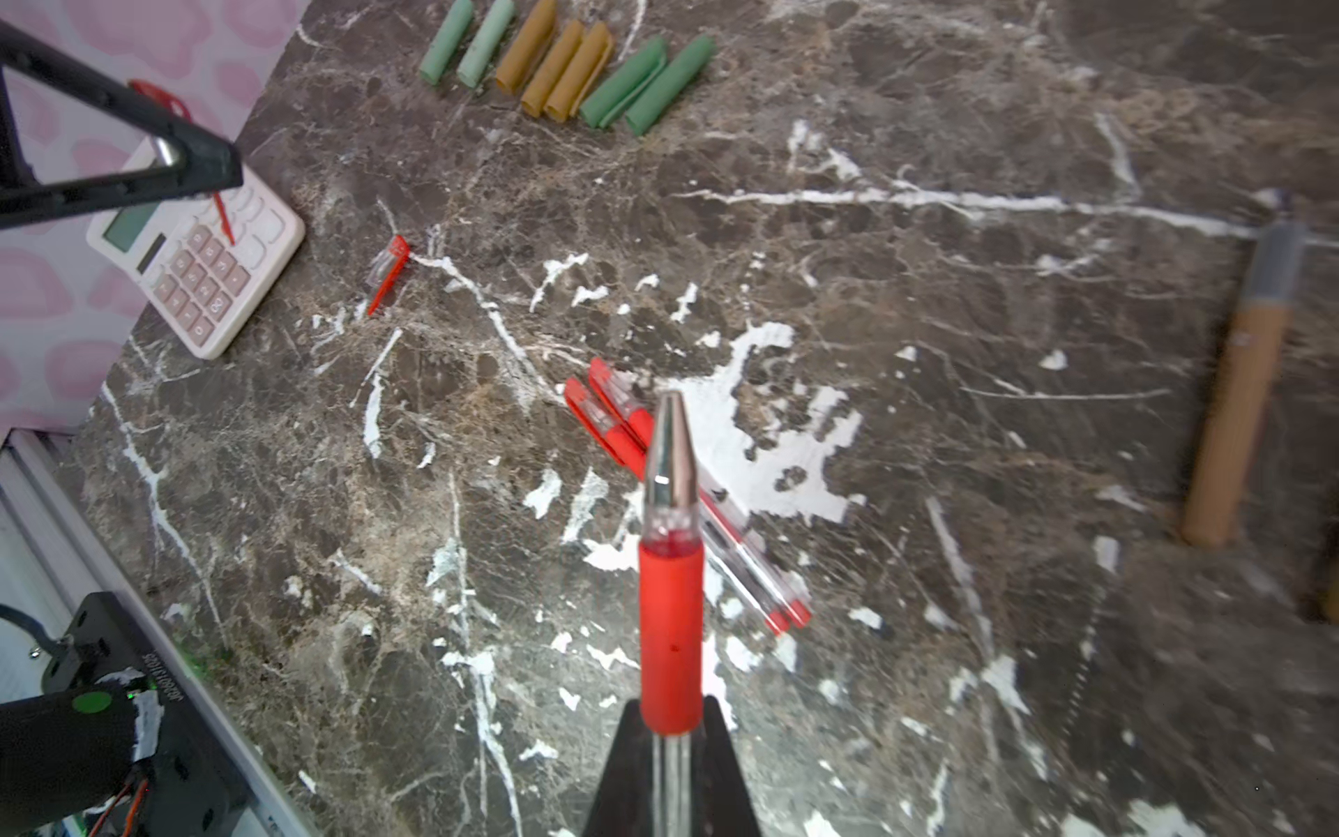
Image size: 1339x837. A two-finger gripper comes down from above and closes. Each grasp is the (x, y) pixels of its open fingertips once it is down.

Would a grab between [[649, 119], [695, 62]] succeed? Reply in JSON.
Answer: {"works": false, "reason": "too_narrow"}

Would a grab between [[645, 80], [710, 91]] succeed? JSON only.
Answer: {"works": false, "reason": "blocked"}

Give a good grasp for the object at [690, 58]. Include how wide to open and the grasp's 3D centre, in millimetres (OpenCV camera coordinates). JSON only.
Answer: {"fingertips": [[619, 154], [727, 27]], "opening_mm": 88, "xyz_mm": [5, -172, 263]}

